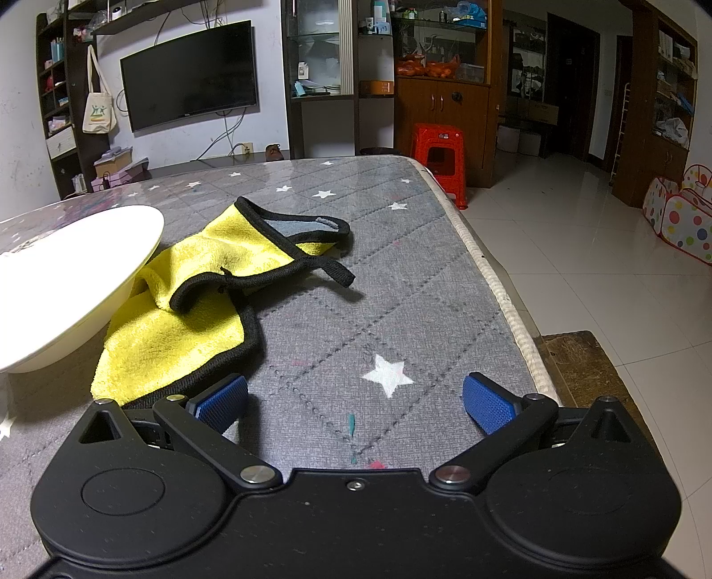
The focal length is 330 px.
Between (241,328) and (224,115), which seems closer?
(241,328)

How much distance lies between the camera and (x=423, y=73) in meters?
1.872

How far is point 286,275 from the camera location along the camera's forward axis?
0.216 m

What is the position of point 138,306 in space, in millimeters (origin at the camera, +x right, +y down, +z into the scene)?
(-143, 7, 184)

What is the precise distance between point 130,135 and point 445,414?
285.9 cm

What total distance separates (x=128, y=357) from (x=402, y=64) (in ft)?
7.637

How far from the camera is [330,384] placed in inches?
6.25

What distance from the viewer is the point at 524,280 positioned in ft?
4.653

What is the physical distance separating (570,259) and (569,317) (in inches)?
21.72

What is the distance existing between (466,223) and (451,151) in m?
1.856

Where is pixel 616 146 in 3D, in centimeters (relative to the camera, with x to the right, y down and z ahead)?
(330.4, -188.5, 291.9)

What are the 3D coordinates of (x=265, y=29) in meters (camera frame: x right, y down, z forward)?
(-0.594, -1.745, 1.604)

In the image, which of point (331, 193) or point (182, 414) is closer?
point (182, 414)

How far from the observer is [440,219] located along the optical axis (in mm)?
310

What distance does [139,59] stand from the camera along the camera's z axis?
60.43 inches

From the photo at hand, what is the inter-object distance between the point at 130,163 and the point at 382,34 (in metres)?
2.050

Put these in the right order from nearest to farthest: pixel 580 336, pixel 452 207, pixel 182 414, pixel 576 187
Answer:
pixel 182 414
pixel 452 207
pixel 580 336
pixel 576 187

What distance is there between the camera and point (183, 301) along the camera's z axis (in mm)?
178

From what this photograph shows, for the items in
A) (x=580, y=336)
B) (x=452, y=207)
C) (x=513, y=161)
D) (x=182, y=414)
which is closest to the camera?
(x=182, y=414)

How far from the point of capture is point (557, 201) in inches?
89.92

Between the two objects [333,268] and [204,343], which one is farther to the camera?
[333,268]

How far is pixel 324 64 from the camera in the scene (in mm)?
1527

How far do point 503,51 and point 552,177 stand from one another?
60.24 inches
